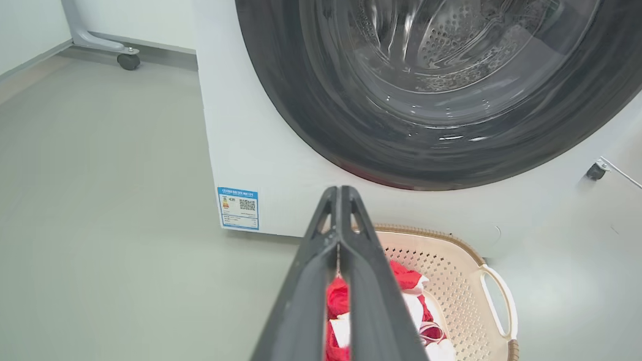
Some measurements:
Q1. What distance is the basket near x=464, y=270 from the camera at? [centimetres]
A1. 49cm.

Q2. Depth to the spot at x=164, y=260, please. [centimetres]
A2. The depth is 57cm.

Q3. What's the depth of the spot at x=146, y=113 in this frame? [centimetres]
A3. Around 89cm.

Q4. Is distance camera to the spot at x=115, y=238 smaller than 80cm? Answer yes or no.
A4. Yes.

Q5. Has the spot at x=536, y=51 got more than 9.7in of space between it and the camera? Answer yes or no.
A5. Yes.

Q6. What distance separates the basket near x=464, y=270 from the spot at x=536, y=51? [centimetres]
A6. I get 35cm.

